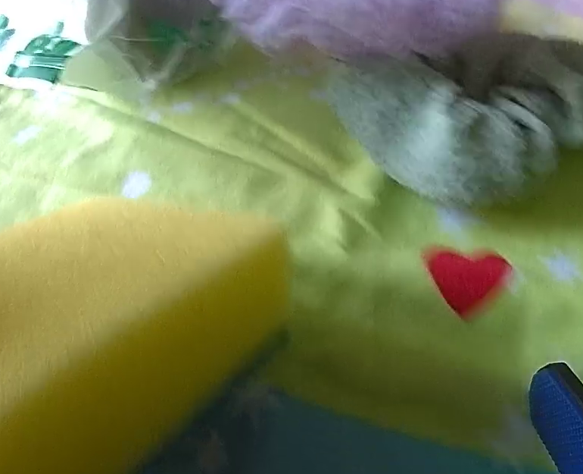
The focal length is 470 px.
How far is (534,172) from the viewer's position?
0.368 ft

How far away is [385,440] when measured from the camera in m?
0.101

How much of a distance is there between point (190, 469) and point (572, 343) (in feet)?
0.340

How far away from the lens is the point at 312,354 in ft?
0.369

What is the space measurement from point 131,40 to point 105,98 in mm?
57

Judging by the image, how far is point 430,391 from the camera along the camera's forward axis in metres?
0.106

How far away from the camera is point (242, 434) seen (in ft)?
0.342

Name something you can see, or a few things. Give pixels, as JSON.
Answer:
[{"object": "yellow sponge", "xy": [38, 358]}]

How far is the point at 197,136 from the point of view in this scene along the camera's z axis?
154 millimetres

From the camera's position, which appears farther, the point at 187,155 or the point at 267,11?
the point at 187,155

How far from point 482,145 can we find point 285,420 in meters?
0.084

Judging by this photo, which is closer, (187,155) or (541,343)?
(541,343)

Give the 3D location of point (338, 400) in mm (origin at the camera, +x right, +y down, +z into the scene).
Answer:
(11, 39, 107)

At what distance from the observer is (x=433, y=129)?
0.117 meters

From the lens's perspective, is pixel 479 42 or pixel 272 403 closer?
pixel 272 403

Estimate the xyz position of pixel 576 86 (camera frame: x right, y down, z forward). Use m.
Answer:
(0.084, -0.045, 0.115)

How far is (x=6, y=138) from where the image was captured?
6.30 inches

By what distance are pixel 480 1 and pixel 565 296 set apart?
84mm
